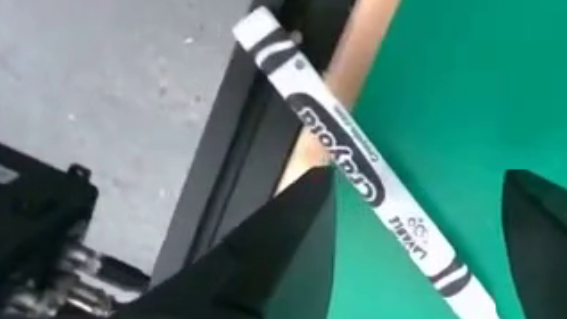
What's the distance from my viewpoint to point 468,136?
11.7 cm
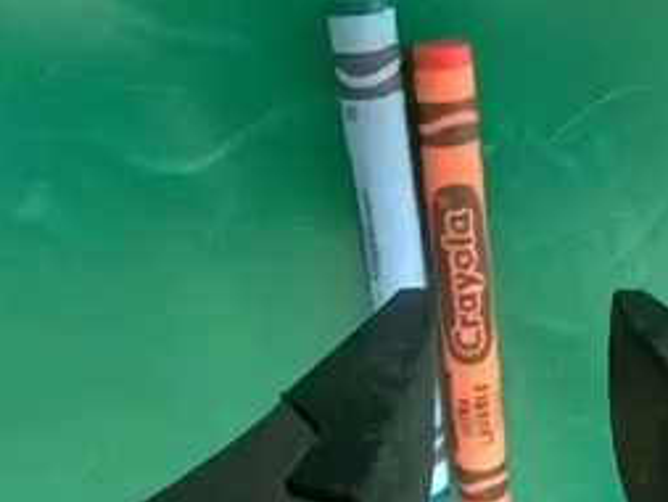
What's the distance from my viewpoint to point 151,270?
13.7 cm
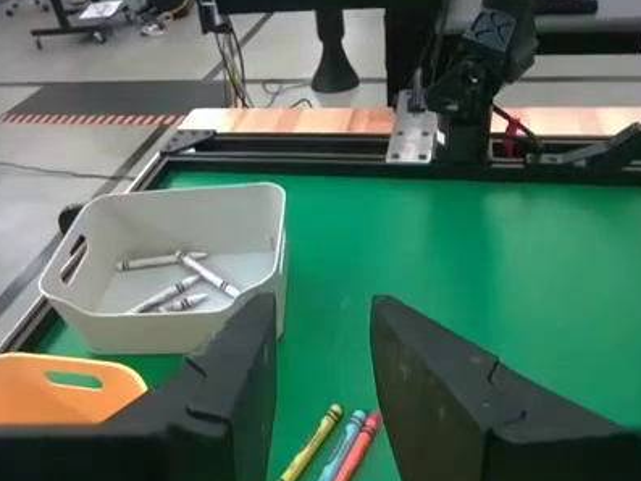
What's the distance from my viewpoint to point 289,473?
34.5 cm
